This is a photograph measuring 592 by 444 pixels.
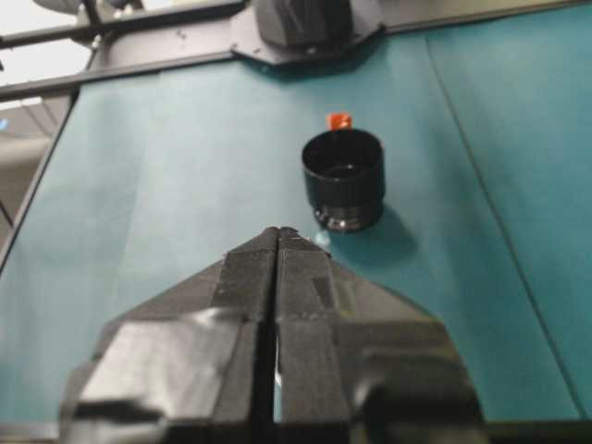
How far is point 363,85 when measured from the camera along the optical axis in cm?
67.3

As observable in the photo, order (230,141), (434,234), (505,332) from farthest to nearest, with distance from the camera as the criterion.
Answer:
(230,141)
(434,234)
(505,332)

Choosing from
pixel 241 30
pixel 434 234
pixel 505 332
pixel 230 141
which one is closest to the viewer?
pixel 505 332

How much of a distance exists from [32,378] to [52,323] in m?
0.054

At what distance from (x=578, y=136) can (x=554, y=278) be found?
19.0 cm

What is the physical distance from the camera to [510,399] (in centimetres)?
37.5

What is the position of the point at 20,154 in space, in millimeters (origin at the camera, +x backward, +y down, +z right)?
(-903, -150, -452)

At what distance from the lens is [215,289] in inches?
3.17

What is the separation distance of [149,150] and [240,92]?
5.43 inches

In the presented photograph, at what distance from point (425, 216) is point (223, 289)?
0.440 meters

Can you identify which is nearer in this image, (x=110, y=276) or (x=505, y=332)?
(x=505, y=332)

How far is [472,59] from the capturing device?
0.682 metres

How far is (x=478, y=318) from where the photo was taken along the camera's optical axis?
0.423m

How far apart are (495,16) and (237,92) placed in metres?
0.353

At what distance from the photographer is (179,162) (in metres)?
0.616

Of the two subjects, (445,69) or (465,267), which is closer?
(465,267)

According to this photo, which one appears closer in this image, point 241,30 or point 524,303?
point 524,303

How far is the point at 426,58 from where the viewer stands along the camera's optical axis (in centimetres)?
69.8

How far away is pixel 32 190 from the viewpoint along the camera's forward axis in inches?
24.21

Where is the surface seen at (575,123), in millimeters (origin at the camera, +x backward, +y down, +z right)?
(-569, -125, 266)

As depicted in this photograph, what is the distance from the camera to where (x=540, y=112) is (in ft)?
1.936

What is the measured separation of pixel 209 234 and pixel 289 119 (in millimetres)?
188

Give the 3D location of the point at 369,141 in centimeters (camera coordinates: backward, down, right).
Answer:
(-48.5, -9.0, 5.1)
